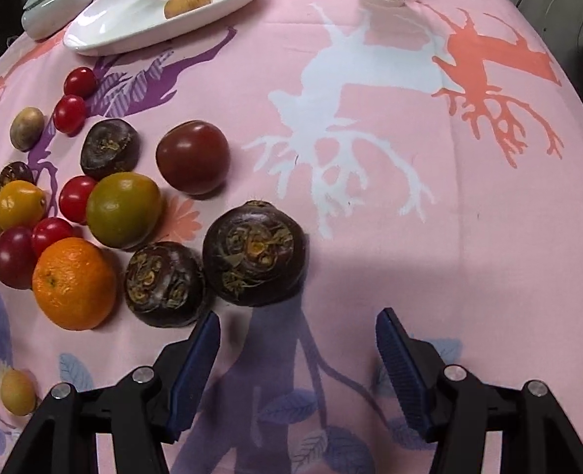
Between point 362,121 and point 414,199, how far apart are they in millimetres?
59

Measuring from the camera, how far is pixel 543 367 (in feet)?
0.356

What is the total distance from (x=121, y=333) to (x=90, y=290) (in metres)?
0.032

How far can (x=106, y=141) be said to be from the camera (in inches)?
6.16

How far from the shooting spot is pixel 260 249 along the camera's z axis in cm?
12.4

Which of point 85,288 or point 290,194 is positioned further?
point 290,194

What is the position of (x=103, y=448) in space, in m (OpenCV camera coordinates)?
(-0.101, 0.112, 0.108)

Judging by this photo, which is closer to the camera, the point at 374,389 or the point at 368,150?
the point at 374,389

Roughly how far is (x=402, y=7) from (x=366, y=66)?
137 mm

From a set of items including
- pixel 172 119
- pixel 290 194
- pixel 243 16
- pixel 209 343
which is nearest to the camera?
pixel 209 343

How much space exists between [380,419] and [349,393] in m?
0.020

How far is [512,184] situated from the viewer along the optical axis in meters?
0.147

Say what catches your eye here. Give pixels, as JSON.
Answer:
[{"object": "small yellow fruit", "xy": [18, 391]}]

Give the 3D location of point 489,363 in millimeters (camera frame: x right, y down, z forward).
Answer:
(96, 62, 115)

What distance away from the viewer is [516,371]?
11.1 cm

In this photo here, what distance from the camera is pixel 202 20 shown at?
0.204 metres

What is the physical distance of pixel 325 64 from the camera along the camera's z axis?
195mm

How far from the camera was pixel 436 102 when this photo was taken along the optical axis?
172 millimetres
